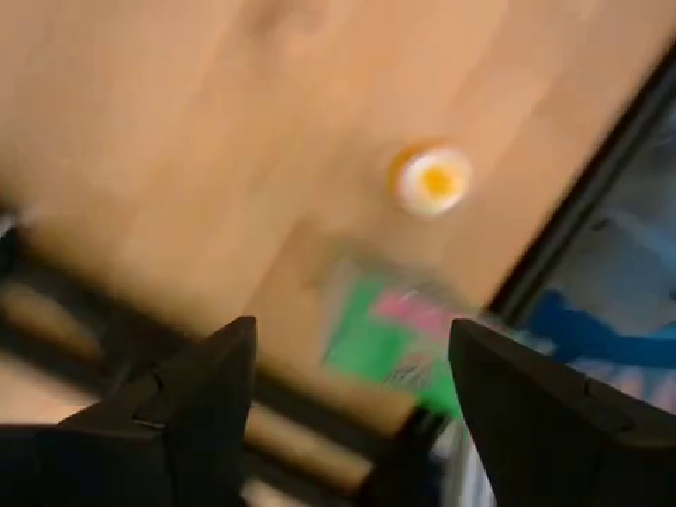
Depth reading at the green packet at 397,333?
a) 331 mm
b) 186 mm
c) 590 mm
Answer: b)
What's the straight distance from point 103,259 over to the green packet at 397,333?
a) 213 mm
b) 603 mm
c) 358 mm
Answer: a)
Compare the depth of the orange cap at 430,180 and point 158,359; which is closer to the camera?
a) the orange cap at 430,180
b) point 158,359
Answer: a)
Camera-to-point 579,213 range?
a) 610 mm
b) 307 mm
c) 1212 mm
d) 2407 mm
Answer: b)
How far into the scene is point 486,130, counting from the camera?
a) 1408 mm
b) 3083 mm
c) 293 mm
d) 643 mm
Answer: c)
So how far away from us is point 520,349 in this picture?
a) 88 mm
b) 28 mm
c) 50 mm
Answer: a)
How far off is point 2,406 from the orange cap at 430,180?
a) 39 mm
b) 79 mm
c) 325 mm
d) 160 mm
Answer: c)
Looking at this photo, what's the depth of point 103,259?
a) 167 mm
b) 294 mm
Answer: b)
